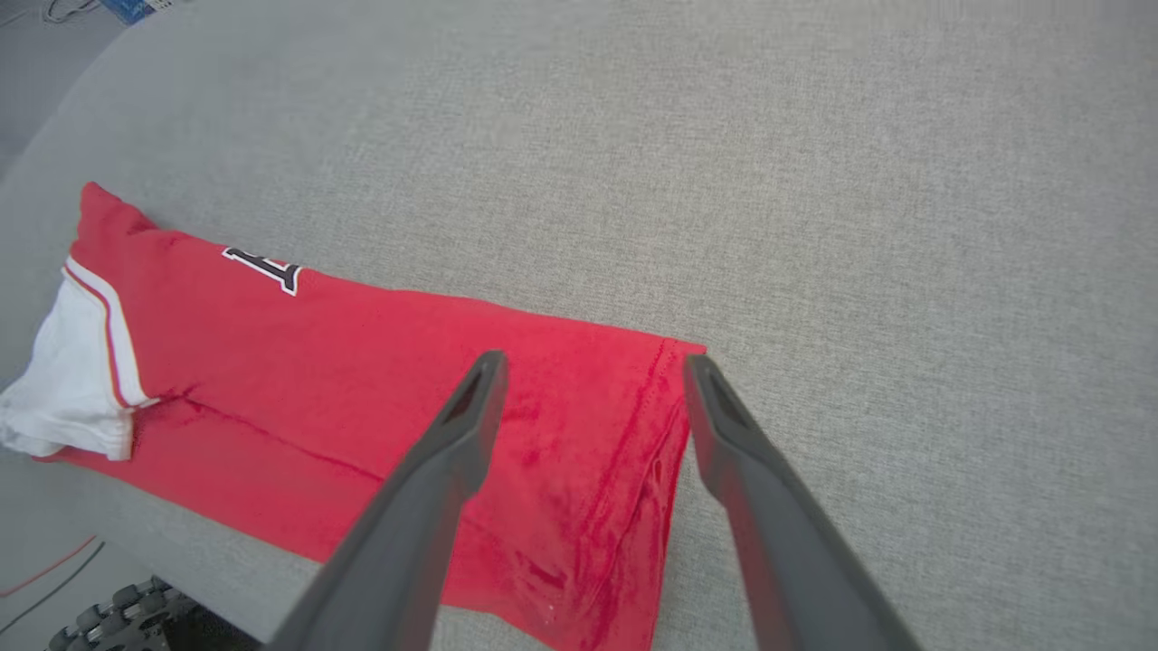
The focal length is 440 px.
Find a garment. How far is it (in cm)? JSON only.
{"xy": [267, 378], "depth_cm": 22.6}
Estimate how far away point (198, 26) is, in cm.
39.9
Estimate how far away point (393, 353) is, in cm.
21.6
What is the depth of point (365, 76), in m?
0.299
